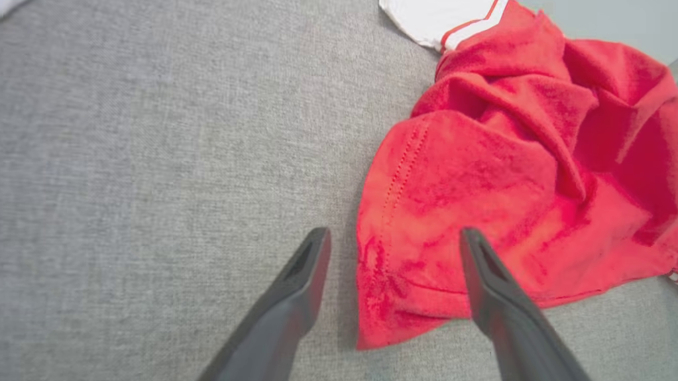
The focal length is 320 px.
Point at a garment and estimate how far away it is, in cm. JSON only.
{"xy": [524, 170], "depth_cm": 17.1}
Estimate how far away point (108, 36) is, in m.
0.132
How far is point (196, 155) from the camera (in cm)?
13.1
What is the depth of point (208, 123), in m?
0.137
